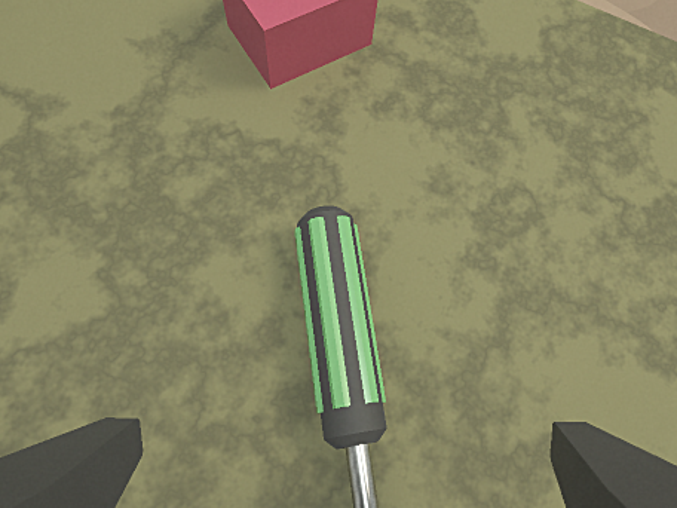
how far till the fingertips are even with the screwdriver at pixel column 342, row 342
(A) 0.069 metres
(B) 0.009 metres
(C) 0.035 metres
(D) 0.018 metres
(C)
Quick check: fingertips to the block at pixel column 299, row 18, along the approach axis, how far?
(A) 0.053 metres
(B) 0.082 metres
(B)
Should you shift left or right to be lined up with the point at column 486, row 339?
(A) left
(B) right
(B)
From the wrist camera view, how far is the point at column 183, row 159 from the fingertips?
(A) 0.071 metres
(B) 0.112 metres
(B)
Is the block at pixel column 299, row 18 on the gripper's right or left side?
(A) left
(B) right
(A)
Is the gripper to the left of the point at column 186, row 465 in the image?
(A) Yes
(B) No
(B)
